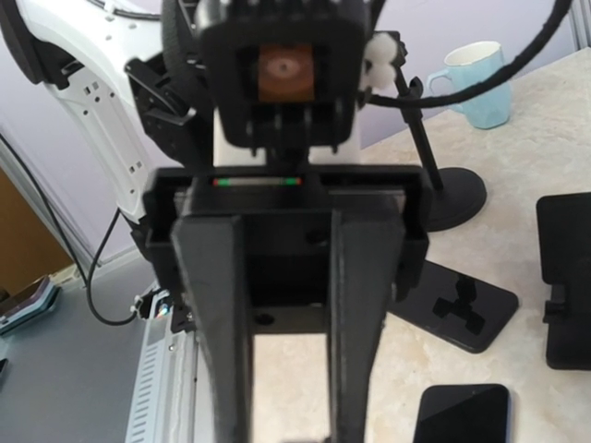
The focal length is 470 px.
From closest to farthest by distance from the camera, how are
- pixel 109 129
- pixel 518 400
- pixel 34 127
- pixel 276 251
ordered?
pixel 276 251, pixel 518 400, pixel 109 129, pixel 34 127

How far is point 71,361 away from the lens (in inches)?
25.20

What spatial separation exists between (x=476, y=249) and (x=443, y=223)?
0.190 ft

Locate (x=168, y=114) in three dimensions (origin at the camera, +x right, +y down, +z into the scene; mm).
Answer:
(-69, -60, 256)

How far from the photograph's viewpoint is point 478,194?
531 millimetres

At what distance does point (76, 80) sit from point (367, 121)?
0.507m

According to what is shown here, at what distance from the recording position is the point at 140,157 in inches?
20.26

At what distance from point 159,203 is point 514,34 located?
2.669 ft

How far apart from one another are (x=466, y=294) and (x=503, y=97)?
341 millimetres

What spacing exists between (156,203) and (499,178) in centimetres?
50.1

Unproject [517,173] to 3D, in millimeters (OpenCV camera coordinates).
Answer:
(278, -59, 544)

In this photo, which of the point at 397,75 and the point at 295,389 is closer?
the point at 295,389

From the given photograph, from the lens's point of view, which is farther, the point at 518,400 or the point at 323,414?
the point at 323,414

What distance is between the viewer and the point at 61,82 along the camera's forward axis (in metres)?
0.417

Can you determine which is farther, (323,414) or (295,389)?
(295,389)

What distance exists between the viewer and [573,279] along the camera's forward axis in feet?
1.031

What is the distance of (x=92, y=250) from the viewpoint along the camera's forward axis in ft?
2.821

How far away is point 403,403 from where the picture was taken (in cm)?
37.0

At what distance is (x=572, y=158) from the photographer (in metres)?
0.519

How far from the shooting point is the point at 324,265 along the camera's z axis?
159 mm

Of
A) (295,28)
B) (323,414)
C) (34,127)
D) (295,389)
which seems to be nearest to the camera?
(295,28)

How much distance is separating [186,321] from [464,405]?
367 mm

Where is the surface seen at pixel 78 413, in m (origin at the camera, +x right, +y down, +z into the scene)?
(-0.268, 0.240, 0.537)
